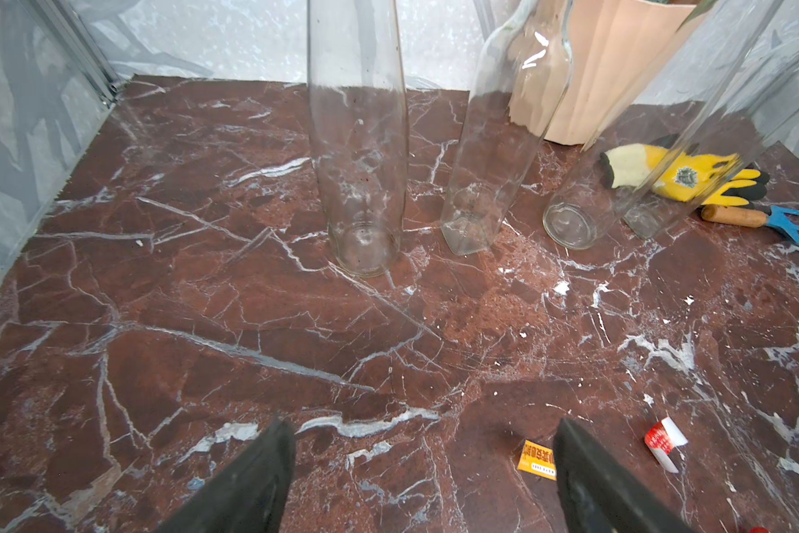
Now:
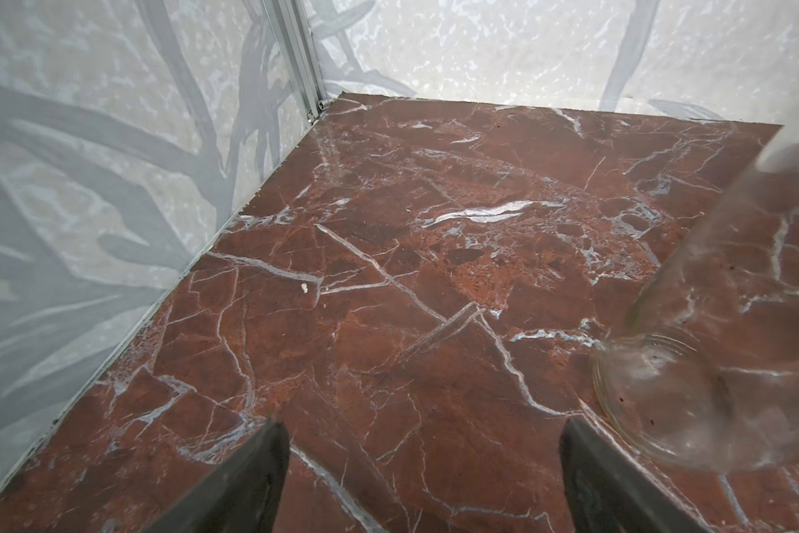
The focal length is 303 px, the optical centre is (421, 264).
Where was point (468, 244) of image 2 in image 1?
[264, 192]
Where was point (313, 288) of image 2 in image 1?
[147, 241]
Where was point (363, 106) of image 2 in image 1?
[161, 89]
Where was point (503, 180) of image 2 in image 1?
[289, 145]
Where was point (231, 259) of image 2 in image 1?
[62, 236]
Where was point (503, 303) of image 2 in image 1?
[288, 224]
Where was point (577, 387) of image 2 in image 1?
[327, 256]
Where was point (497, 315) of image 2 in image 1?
[284, 231]
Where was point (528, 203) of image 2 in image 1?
[306, 159]
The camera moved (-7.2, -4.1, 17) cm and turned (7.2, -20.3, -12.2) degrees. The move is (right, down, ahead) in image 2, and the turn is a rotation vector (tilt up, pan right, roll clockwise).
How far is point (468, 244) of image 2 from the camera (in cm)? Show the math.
In image 1: (264, 192)
Lens distortion: small
Corrected for the turn = (264, 192) rotated by (-7.2, 20.3, 12.2) degrees = (397, 219)
Shift in x = 397 - 468 = -71 px
Pixels from centre = 397 - 421 = -24 px
Depth = (focal length · move right - pixels from centre · move ahead) / shift = (303 · (-7.2) - (-24) · 17) / (-71) = (-2181.6 - (-408)) / (-71) = -1773.6 / (-71) = 25.0 cm
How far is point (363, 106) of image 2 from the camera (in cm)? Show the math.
In image 1: (161, 89)
Lens distortion: small, but non-square pixels can throw off triangulation
Depth by eye ≈ 38.7 cm
